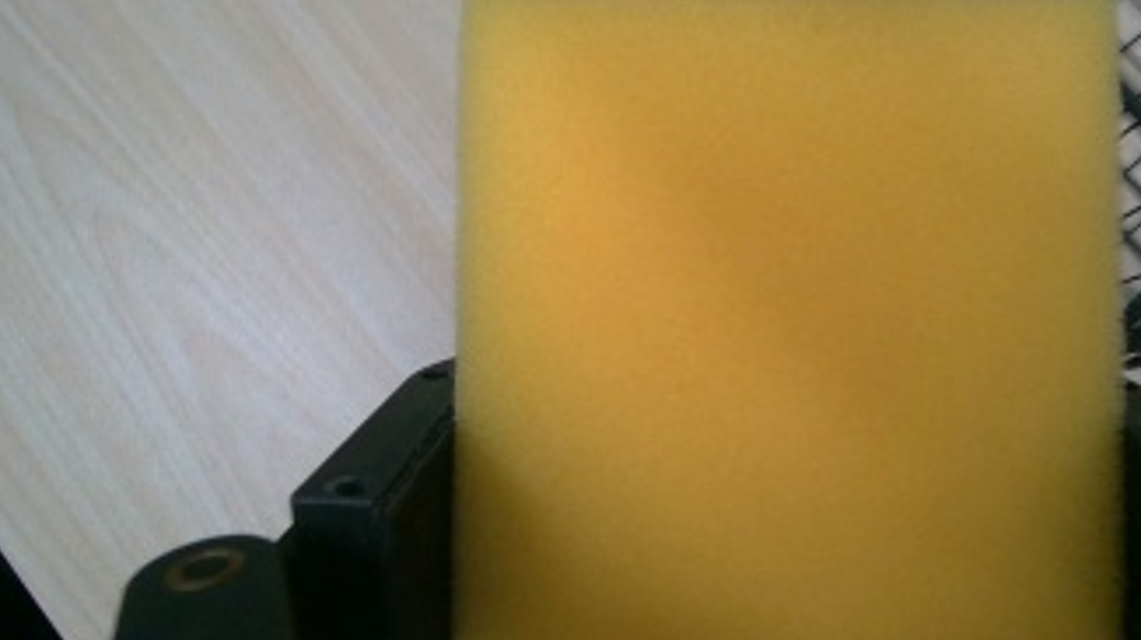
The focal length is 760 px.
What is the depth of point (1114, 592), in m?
0.077
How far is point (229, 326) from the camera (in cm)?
20.1
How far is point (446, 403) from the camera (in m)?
0.081
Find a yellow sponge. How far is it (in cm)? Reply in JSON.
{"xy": [789, 333], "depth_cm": 7.5}
